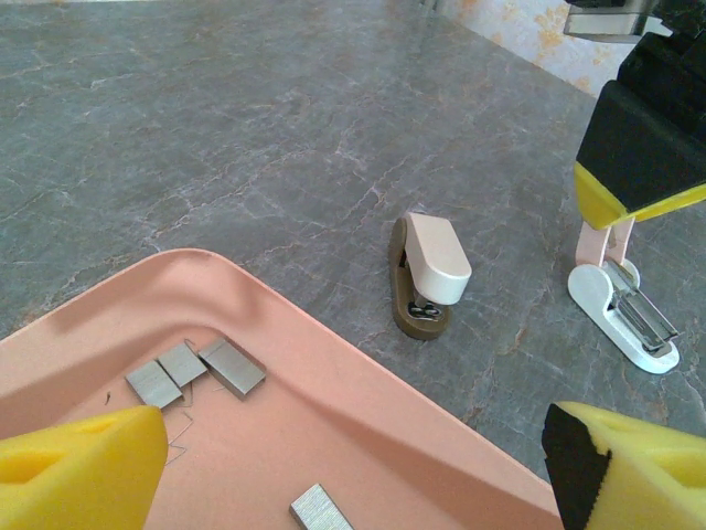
<question>What gripper opening do I need for the staples seen at (232, 366)?</question>
<answer>approximately 1.3 centimeters</answer>
<question>Give me the depth of the staples seen at (232, 366).</question>
<answer>approximately 17.3 centimeters</answer>
<question>the stapler seen at (623, 307) vs the salmon-pink tray seen at (364, 420), which is further away</question>
<answer>the stapler</answer>
